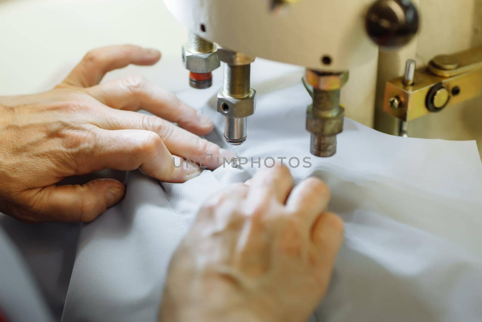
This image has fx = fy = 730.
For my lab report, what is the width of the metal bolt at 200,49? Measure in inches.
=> That'd be about 0.9 inches.
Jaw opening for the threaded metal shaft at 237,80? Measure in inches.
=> Looks like 0.6 inches.
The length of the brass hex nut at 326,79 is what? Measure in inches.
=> About 0.9 inches, I think.
